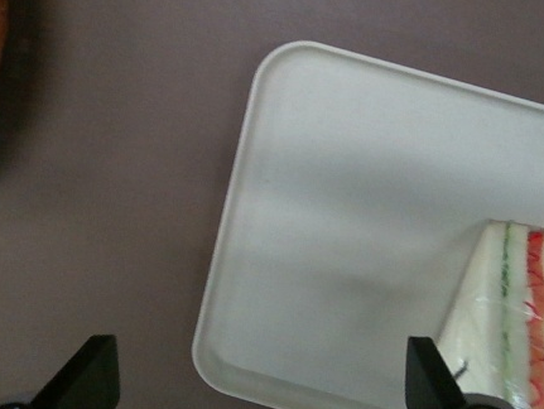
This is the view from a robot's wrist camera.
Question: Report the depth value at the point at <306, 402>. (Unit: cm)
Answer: ~38.1 cm

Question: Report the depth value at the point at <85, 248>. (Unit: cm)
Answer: ~37.6 cm

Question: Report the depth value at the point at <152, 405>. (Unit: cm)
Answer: ~40.7 cm

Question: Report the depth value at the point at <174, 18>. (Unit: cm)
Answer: ~31.8 cm

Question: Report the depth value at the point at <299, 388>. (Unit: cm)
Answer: ~38.1 cm

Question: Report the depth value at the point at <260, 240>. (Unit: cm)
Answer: ~35.2 cm

